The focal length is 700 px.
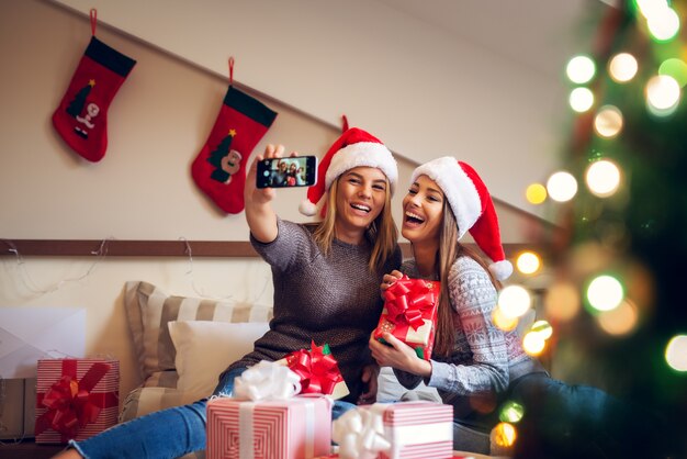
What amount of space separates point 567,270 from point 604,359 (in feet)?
0.37

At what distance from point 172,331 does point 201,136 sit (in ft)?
2.55

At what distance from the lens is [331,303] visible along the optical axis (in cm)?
178

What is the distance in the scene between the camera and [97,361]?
227cm

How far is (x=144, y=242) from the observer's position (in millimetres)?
2537

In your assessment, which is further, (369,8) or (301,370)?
(369,8)

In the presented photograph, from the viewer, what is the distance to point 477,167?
262cm

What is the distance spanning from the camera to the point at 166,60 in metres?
2.66

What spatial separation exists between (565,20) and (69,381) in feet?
6.50

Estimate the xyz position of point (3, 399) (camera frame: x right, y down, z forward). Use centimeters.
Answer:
(-117, 58, 241)

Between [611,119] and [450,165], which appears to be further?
[450,165]

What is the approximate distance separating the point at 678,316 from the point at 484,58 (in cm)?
202

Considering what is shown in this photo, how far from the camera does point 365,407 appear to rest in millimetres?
1170

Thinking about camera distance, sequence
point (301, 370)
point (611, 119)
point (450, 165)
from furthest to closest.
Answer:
1. point (450, 165)
2. point (301, 370)
3. point (611, 119)

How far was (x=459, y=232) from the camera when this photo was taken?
183 cm

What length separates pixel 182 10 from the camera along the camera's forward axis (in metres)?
2.65

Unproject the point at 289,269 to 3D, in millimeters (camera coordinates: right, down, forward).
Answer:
(-139, 103, 1801)

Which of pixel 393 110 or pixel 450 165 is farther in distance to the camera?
pixel 393 110

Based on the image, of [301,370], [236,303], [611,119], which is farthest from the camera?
[236,303]

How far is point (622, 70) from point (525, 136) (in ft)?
5.93

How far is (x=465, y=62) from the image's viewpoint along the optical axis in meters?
2.65

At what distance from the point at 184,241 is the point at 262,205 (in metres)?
1.03

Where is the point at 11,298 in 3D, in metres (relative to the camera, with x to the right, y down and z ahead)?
(-1.18, 0.24, 2.50)
